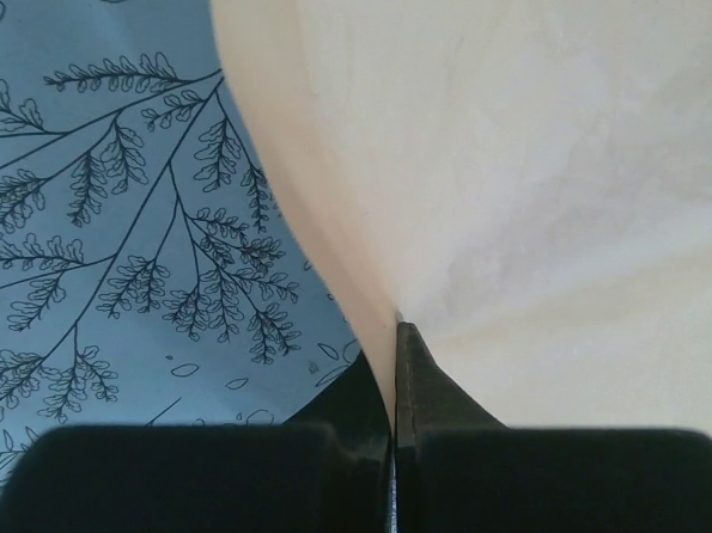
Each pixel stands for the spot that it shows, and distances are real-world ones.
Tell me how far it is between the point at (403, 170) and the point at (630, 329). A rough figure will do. The distance is about 4 inches.
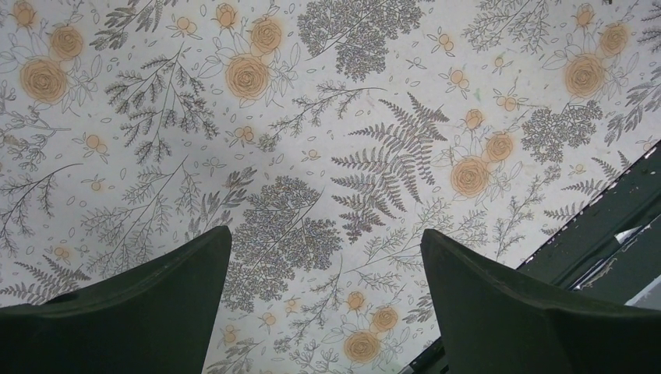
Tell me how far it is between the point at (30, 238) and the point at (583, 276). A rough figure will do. The distance is about 23 inches.
